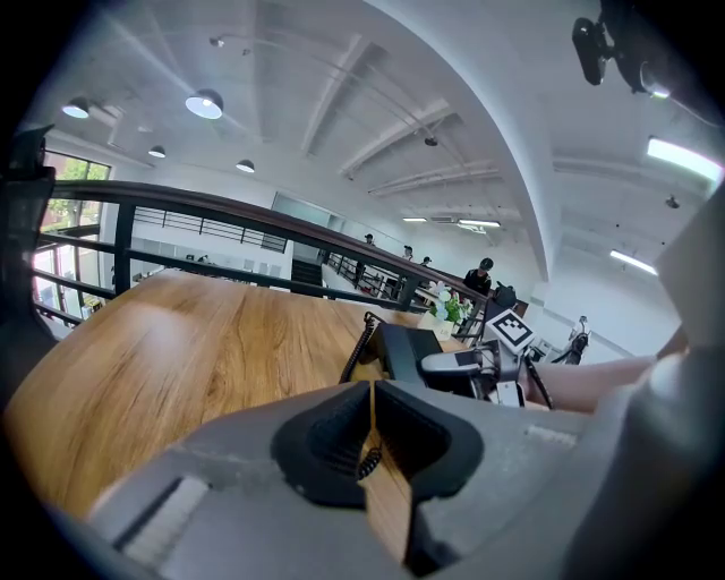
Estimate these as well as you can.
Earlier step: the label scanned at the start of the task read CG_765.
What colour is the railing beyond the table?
Black.
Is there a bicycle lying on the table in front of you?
No, there is no bicycle on the table.
For this image, is the spot at pixel 273,195 less than 3.2 metres away from the camera?
no
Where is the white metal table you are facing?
The table is wood-brown, not white metal.
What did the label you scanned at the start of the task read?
CG_765
How far does the camera sit from the spot at pixel 472,188? (Unit: m) Round it.
The spot at pixel 472,188 has a depth from the camera of 3.4 metres.
Let me know how far beyond the spot at pixel 499,155 the spot at pixel 497,235 sits along the viewing direction. (Unit: m) Round it.
The spot at pixel 497,235 is farther from the camera than the spot at pixel 499,155 by 3.3 metres.
Tell me the distance from the camera to the spot at 410,349. (Unit: m) Round it.
The depth at the spot at 410,349 is 0.3 metres.
